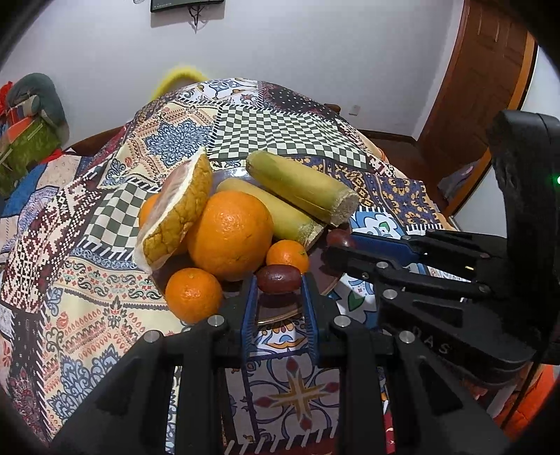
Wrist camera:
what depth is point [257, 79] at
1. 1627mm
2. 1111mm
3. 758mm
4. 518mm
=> 2
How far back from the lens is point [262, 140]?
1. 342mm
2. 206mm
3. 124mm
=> 1
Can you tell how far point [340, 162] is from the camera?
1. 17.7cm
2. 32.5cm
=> 2
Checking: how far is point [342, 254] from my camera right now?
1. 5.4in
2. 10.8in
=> 1
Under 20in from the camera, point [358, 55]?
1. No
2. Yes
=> 1
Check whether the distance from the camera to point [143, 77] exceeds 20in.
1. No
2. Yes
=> 2
